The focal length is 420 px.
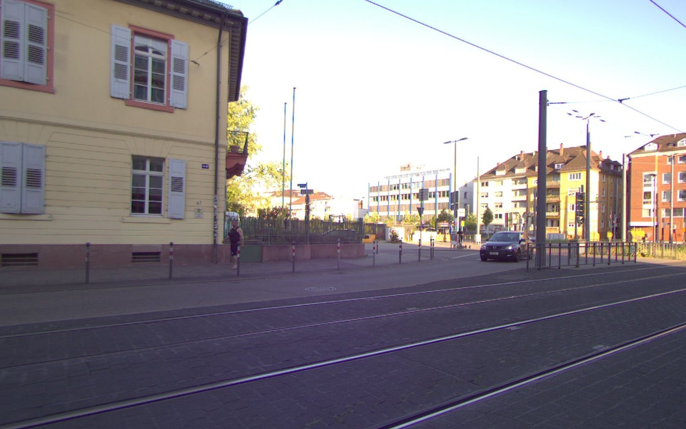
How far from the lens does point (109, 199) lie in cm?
1381

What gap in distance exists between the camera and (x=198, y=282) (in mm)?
10929

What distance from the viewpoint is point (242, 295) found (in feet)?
28.8

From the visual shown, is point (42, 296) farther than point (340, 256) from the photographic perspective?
No

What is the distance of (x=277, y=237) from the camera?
687 inches

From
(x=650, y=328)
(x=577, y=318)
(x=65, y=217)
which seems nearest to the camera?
(x=650, y=328)

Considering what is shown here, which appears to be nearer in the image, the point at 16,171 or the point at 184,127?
the point at 16,171

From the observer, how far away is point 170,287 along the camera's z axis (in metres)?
9.86

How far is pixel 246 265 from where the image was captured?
563 inches

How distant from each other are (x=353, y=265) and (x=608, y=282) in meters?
8.06

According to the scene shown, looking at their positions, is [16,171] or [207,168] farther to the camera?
[207,168]

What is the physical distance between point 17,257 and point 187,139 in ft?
20.7

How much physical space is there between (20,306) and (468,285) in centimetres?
928

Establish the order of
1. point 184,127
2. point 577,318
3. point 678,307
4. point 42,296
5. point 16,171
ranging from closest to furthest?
point 577,318 < point 678,307 < point 42,296 < point 16,171 < point 184,127

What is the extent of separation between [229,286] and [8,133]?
8397 millimetres

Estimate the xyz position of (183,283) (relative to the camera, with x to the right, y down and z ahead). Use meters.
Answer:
(-4.04, 1.68, 10.52)

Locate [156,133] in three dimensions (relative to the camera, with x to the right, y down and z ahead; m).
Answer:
(-6.47, -2.69, 14.59)

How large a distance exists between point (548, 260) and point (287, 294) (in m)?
10.9

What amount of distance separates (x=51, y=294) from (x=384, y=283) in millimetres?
7511

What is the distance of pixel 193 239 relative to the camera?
15.3 meters

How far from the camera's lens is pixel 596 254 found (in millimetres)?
17917

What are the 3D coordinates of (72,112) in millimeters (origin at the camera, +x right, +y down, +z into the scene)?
(-8546, -3088, 13242)

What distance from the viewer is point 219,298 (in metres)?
8.43
